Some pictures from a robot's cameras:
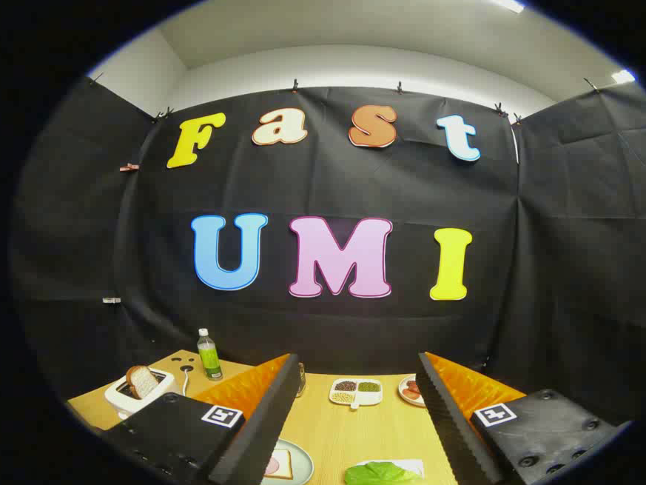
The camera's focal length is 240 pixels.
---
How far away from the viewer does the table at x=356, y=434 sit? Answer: 39.9 cm.
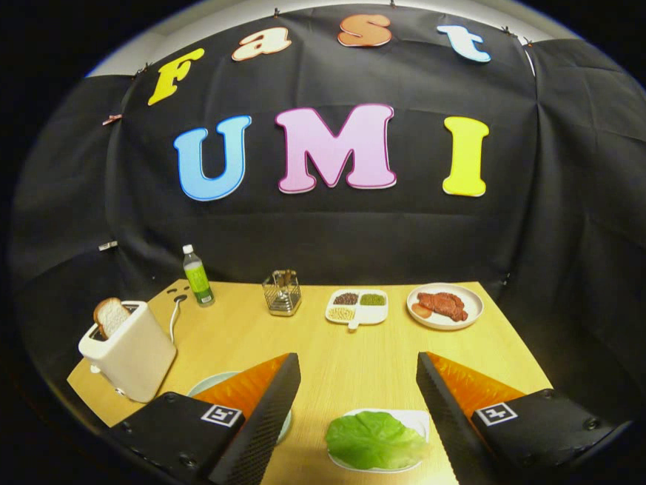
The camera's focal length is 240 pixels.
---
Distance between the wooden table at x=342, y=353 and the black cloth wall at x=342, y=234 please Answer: I get 43.2 cm.
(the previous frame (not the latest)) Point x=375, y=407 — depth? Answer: The camera is 51.5 cm from point x=375, y=407.
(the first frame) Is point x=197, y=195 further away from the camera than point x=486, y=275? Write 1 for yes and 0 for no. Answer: 1
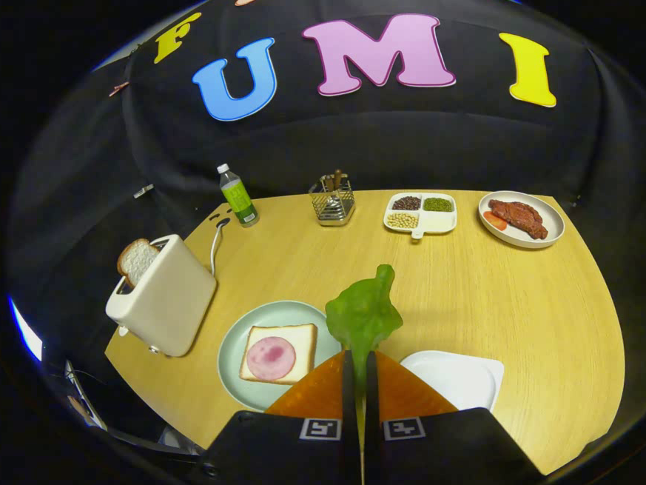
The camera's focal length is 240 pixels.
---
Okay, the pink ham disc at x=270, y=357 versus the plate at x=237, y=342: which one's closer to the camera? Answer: The pink ham disc is nearer.
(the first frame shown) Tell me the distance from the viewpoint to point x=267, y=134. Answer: Close to 94.1 cm.
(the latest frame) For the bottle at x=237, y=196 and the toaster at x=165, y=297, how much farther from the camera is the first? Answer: Depth difference is 29.4 cm.
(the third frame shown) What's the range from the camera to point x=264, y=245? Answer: It's about 60.8 cm away.
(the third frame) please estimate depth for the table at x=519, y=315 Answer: The camera is 25.5 cm from the table at x=519, y=315.
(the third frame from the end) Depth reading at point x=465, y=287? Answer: Approximately 80.2 cm.
